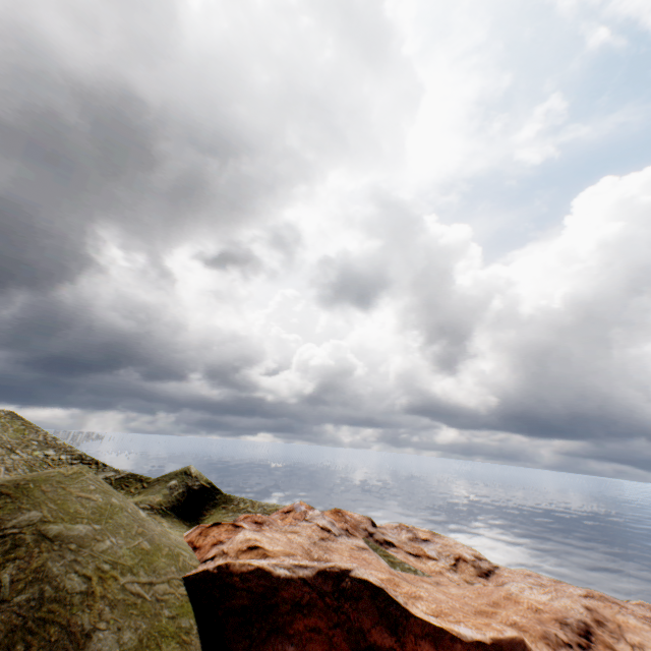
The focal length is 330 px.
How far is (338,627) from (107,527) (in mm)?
13621

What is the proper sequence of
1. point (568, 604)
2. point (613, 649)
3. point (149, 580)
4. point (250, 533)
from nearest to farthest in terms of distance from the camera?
point (149, 580) < point (250, 533) < point (613, 649) < point (568, 604)

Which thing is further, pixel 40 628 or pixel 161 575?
pixel 161 575

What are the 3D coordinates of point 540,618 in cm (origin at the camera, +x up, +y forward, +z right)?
(-2355, 2612, 1727)

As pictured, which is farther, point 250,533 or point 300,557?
point 250,533

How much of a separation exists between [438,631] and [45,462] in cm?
4526

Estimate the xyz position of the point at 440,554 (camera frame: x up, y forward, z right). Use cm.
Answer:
(-2658, 3772, 1338)

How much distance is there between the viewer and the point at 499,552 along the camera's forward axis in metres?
76.0

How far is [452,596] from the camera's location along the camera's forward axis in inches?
1113

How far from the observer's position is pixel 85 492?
1897 cm

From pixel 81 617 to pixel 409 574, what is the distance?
27.2 m

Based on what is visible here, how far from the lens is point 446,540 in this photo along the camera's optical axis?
137 ft

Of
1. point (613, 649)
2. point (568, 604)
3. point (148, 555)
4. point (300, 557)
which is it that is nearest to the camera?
point (148, 555)

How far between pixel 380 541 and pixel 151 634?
26.7 metres

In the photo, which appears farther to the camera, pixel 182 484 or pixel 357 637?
pixel 182 484

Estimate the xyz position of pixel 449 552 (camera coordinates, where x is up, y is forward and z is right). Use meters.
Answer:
(-26.63, 38.12, 14.48)

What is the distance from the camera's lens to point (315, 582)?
61.6ft

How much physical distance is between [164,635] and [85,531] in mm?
6263

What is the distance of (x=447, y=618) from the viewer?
784 inches

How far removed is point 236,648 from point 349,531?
59.7ft

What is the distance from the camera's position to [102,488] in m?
20.1

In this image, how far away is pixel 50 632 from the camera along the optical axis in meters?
12.4

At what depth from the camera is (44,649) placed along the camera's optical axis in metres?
11.9
